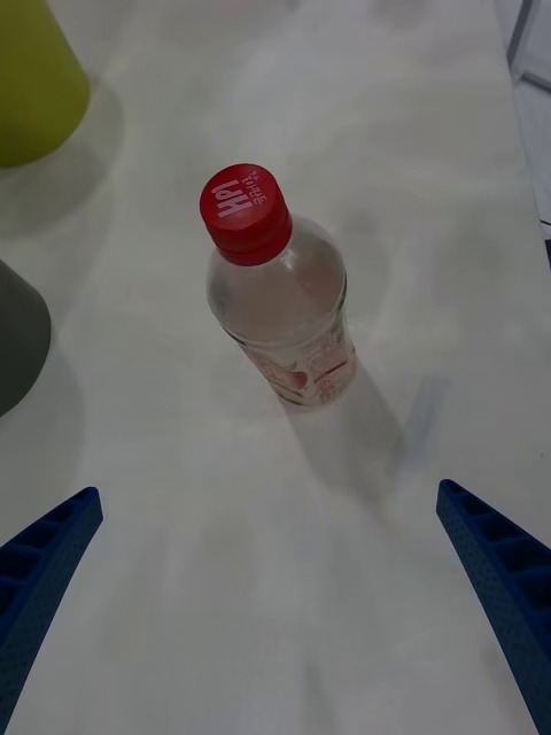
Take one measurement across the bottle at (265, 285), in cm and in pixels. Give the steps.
Actual size ≈ 6.5 cm
Opposite edges: (208, 292), (346, 276)
Size in the image = sqrt((346 - 208)^2 + (292 - 276)^2) = 139 px
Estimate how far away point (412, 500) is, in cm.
31.2
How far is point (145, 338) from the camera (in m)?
0.396
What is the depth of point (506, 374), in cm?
32.3
